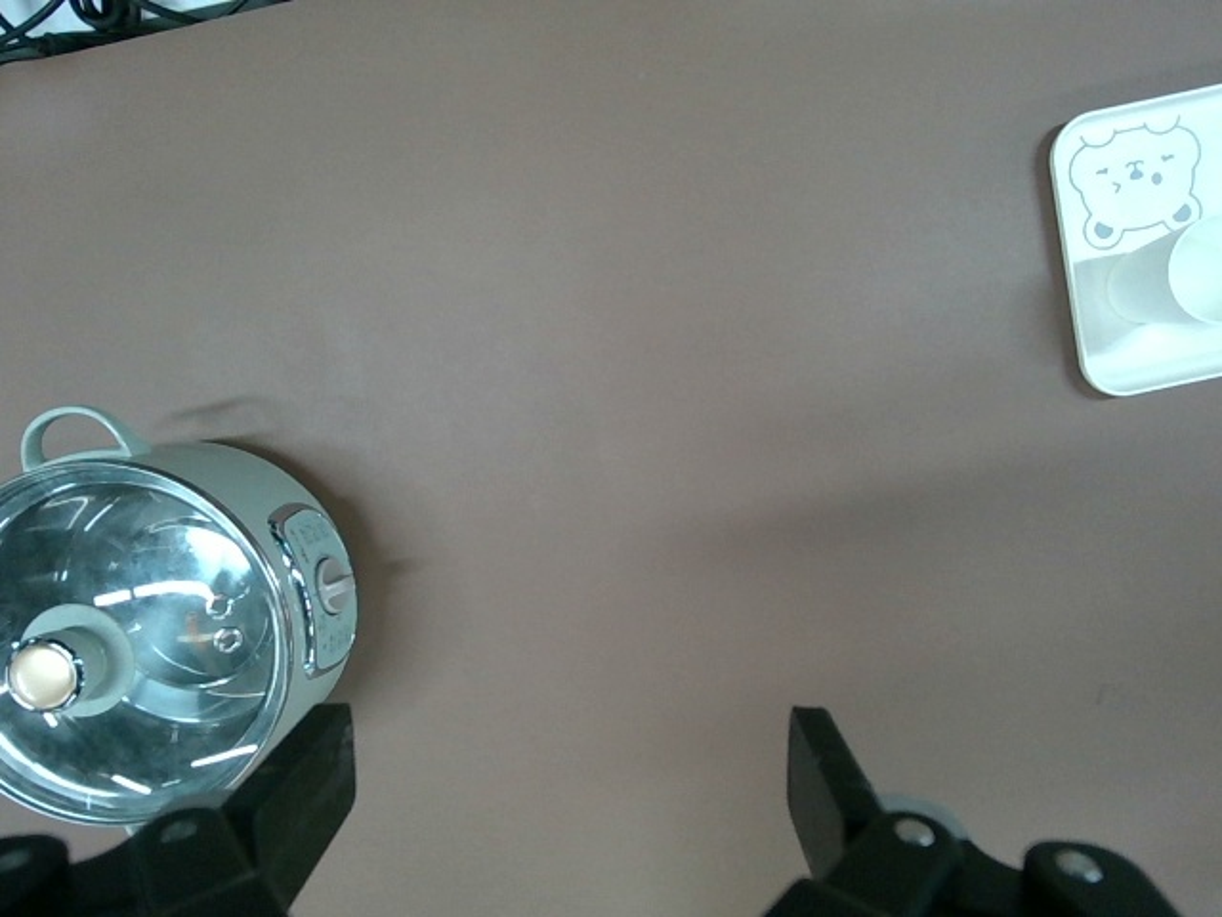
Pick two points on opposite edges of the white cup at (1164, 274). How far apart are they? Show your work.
Actual size ~ 6.6 cm
Edge pixels: (1164, 235), (1164, 321)
Size in pixels = 321 - 235 = 86 px
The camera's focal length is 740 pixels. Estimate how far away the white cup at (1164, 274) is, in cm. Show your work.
Depth = focal length * actual size / size in pixels = 740 * 6.6 / 86 = 56.8 cm
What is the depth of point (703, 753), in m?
0.62
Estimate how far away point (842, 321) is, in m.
0.59
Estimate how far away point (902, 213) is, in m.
0.58
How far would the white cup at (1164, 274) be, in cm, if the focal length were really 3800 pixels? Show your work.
Depth = focal length * actual size / size in pixels = 3800 * 6.6 / 86 = 291.6 cm
